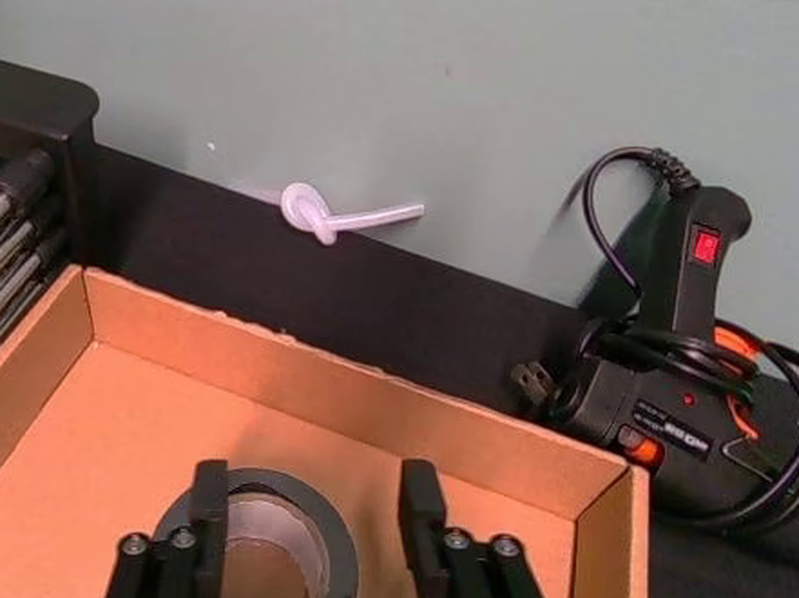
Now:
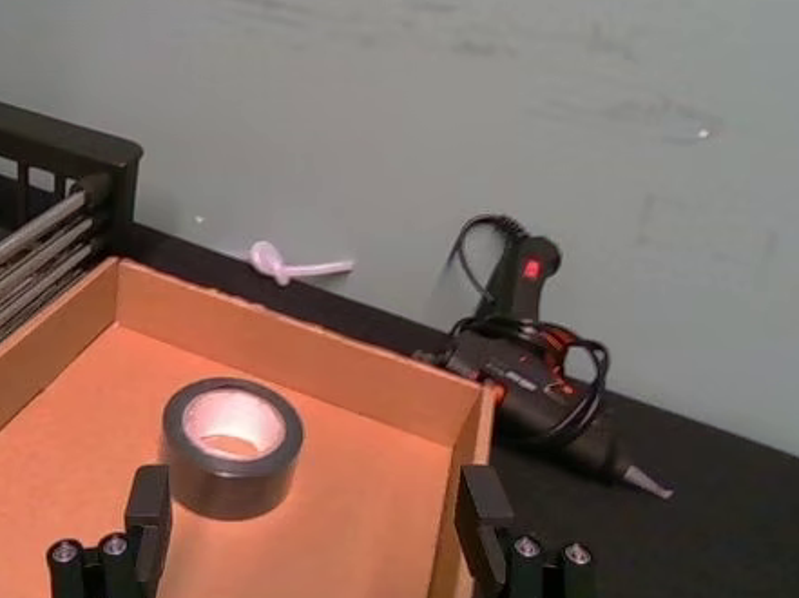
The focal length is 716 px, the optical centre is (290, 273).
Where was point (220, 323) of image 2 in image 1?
[235, 353]
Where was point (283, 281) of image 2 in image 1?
[328, 238]
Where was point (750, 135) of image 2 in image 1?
out of view
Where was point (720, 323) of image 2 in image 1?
out of view
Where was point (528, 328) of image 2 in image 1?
[697, 354]
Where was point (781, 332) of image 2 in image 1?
out of view
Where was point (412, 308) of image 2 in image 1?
[507, 265]
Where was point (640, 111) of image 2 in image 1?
out of view
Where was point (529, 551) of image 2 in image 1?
on the gripper
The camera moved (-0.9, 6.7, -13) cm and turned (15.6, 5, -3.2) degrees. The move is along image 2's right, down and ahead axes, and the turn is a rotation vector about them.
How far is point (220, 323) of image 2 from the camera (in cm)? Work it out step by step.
Same point in image 1: (235, 353)
Lens distortion: small
With the camera's turn undone = (235, 353) rotated by (-15.6, -5, 3.2) degrees = (154, 559)
Disparity in y = 559 - 323 = 236 px
Pixels from centre = 559 - 273 = 286 px
Depth = (focal length × move down - pixels from centre × move ahead) / disparity = (716 × 6.7 - 286 × (-13)) / 236 = (4797.2 - (-3718)) / 236 = 8515.2 / 236 = 36.1 cm
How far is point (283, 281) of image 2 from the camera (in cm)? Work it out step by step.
Same point in image 1: (328, 238)
Lens distortion: small
With the camera's turn undone = (328, 238) rotated by (-15.6, -5, 3.2) degrees = (262, 436)
Disparity in y = 436 - 281 = 155 px
Pixels from centre = 436 - 273 = 163 px
Depth = (focal length × move down - pixels from centre × move ahead) / disparity = (716 × 6.7 - 163 × (-13)) / 155 = (4797.2 - (-2119)) / 155 = 6916.2 / 155 = 44.6 cm
